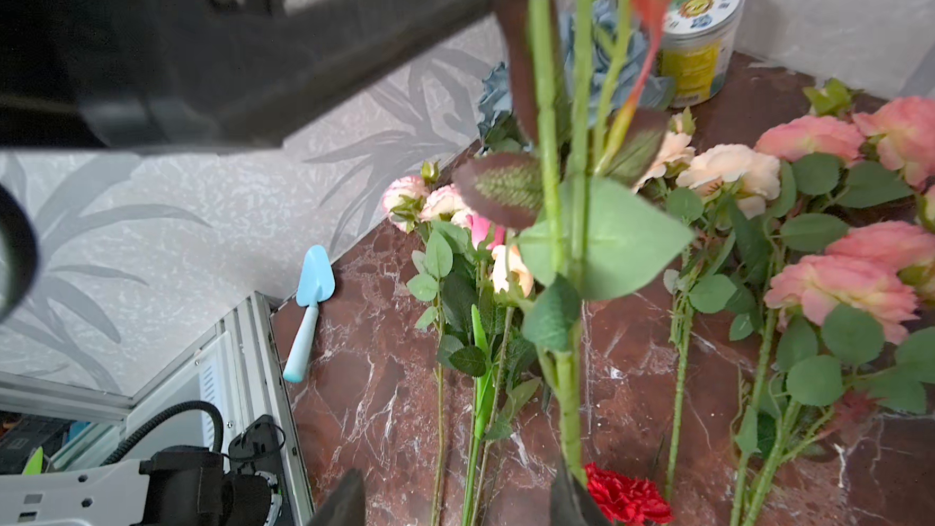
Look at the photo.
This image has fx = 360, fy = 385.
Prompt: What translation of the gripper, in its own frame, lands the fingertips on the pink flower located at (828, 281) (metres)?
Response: Right 0.263 m; down 0.025 m; forward 0.165 m.

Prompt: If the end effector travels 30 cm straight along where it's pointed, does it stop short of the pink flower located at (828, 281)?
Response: No.

